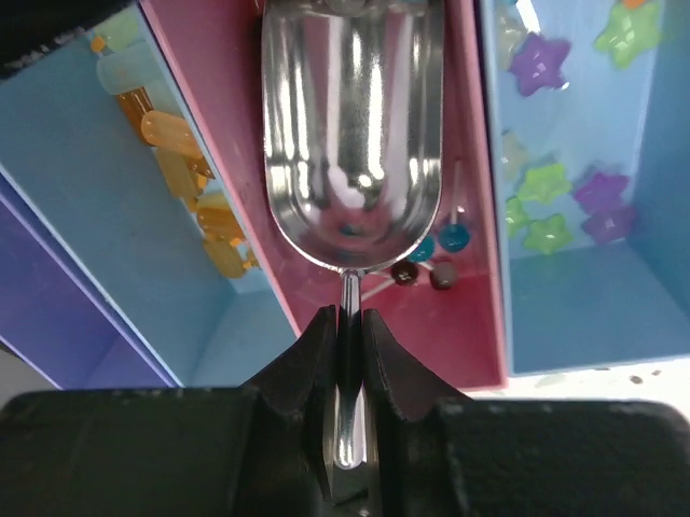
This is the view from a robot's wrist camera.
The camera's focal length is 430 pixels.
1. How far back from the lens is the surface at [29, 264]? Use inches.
about 8.0 in
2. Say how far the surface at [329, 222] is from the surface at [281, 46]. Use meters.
about 0.056 m
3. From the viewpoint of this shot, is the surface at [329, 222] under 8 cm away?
no
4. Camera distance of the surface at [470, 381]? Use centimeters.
about 16.4 cm
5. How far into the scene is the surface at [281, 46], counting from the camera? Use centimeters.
about 12.8 cm
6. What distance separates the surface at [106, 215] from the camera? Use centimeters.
about 16.5 cm
